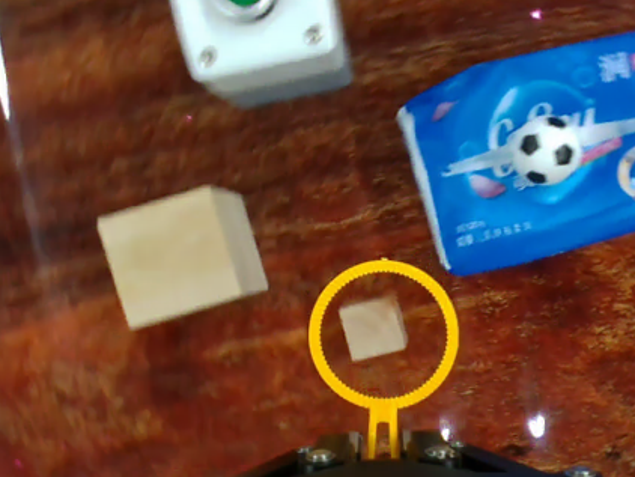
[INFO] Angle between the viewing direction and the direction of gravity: 9 degrees
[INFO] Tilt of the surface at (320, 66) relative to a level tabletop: 90 degrees
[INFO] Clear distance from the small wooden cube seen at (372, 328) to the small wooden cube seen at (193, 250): 4.5 centimetres
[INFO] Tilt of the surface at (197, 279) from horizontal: 2 degrees
